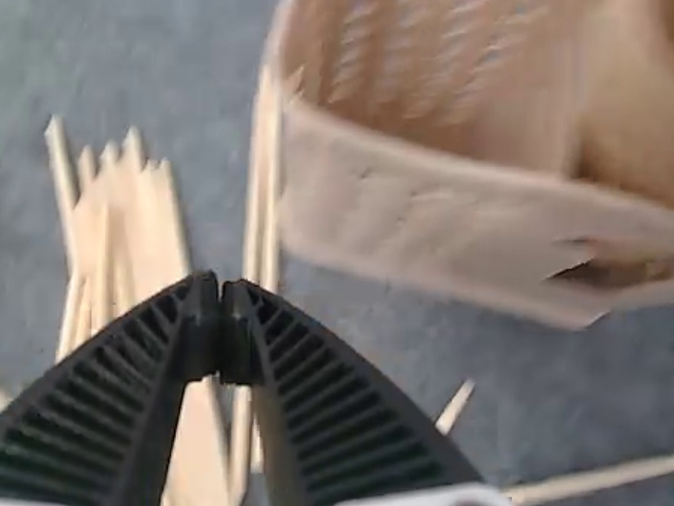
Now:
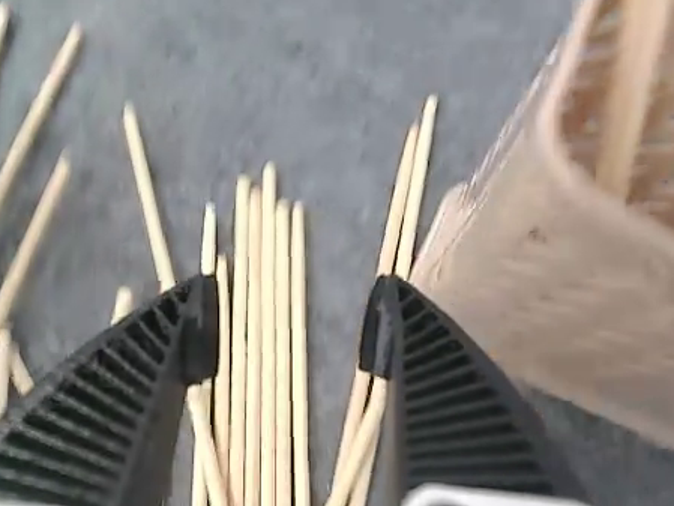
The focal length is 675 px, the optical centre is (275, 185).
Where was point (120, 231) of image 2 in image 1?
[8, 216]
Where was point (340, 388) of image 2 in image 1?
hidden
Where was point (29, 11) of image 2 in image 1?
out of view
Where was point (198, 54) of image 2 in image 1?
[55, 36]
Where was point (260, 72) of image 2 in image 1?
[116, 44]
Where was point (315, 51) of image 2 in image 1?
[166, 16]
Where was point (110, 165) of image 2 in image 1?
out of view
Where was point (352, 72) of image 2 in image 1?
[202, 31]
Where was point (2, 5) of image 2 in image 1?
out of view
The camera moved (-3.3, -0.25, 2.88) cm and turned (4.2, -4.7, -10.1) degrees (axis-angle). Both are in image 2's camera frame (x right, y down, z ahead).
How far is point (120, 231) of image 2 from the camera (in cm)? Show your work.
Match in image 1: (8, 216)
Lens distortion: small
With the camera's turn undone = (8, 216) rotated by (-4.2, 4.7, 10.1) degrees = (64, 223)
Shift in x = 64 - 120 = -56 px
Pixels from centre = 64 - 275 = -211 px
Depth = (focal length * move right - pixels from centre * move ahead) / shift = (675 * (-3.3) - (-211) * 2.88) / (-56) = (-2227.5 - (-607.68)) / (-56) = -1619.82 / (-56) = 28.9 cm
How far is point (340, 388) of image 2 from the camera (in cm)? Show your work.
Match in image 1: hidden, so can't triangulate
Depth ~ 26.2 cm
